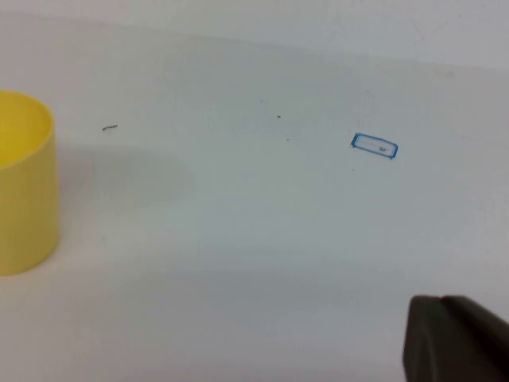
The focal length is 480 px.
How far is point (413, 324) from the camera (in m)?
0.110
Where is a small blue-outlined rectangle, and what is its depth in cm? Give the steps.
Position in the image: (374, 146)
Endpoints: (353, 138), (397, 152)
Apparent size = √((397 - 353)² + (152 - 138)²) = 46 px
True size ≈ 3.6 cm
Depth = focal length × true size / apparent size = 480 × 3.6 / 46 = 37.6 cm
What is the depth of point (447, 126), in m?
0.417
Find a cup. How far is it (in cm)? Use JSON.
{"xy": [25, 183], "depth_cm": 24.2}
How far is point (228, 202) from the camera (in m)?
0.326
